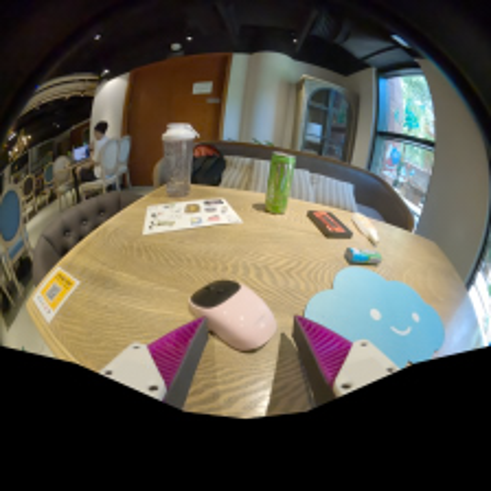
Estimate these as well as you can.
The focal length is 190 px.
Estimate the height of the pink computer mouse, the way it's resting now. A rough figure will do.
0.04 m
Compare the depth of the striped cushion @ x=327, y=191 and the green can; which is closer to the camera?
The green can
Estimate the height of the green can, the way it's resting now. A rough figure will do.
0.14 m
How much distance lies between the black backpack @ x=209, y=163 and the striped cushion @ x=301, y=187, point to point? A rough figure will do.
0.70 m
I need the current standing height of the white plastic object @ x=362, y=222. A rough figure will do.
0.02 m
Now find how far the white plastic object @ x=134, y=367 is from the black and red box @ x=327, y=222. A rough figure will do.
0.47 m
